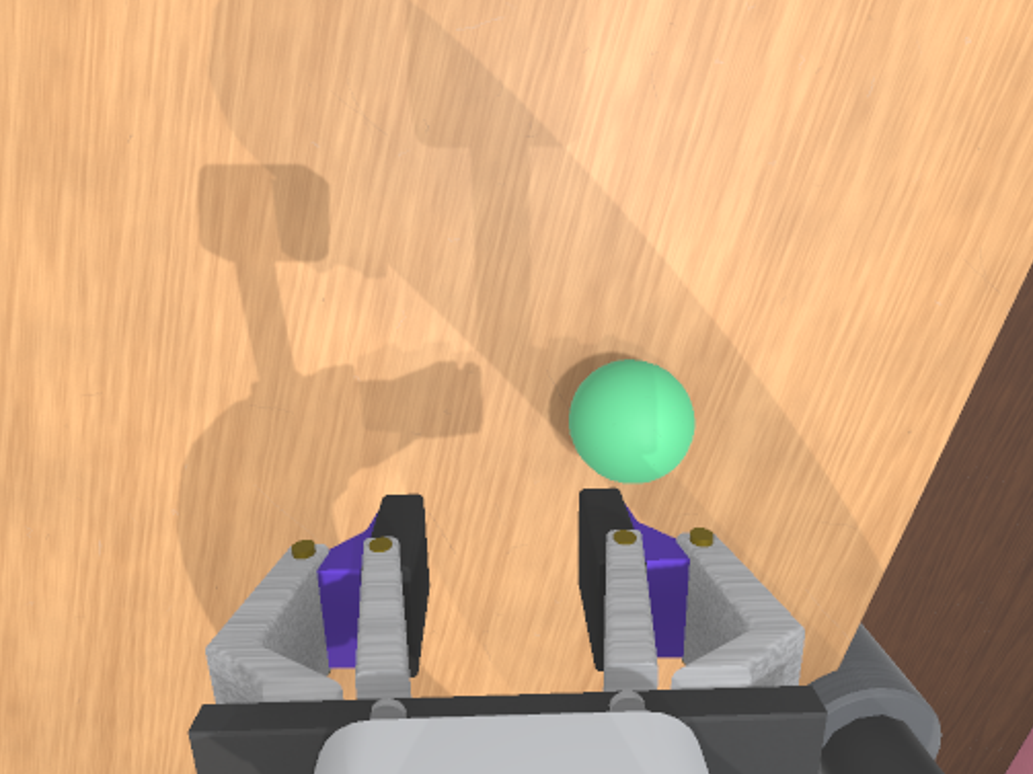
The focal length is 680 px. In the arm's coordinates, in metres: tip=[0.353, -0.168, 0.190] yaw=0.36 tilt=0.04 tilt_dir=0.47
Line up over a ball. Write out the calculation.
Ball: pixel (631, 421)
Going straight down, the gripper lands at: (480, 335)
Offset right in the image: about 0.061 m
Offset up in the image: about -0.025 m
Image right, in the arm's axes = (cos(yaw), sin(yaw)) = (cos(0.36), sin(0.36)) = (0.936, 0.352)
Image up, in the arm's axes = (-sin(yaw), cos(yaw)) = (-0.352, 0.936)
Move = offset right * image right + offset up * image up = 0.061 * (0.936, 0.352) + (-0.025) * (-0.352, 0.936) = (0.066, -0.002) m
Goal = tip + move = (0.353, -0.168) + (0.066, -0.002) = (0.419, -0.170) m
Length of the move = sqrt(0.066^2 + (-0.002)^2) = 0.066 m
Lined up before the move (within 0.02 m)? 0.066 >= 0.02, so no
